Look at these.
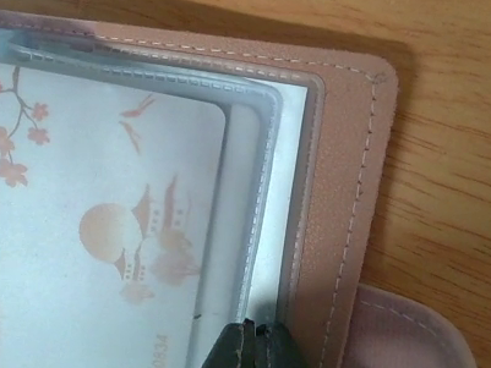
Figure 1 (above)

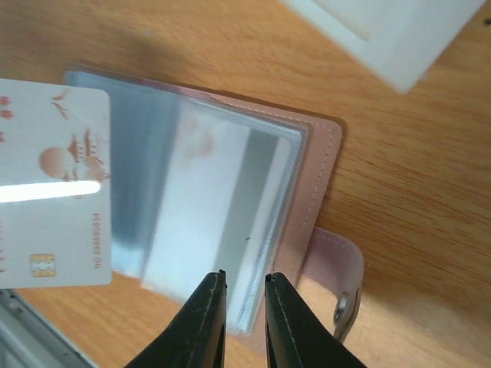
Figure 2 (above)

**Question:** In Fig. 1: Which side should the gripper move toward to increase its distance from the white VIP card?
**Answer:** right

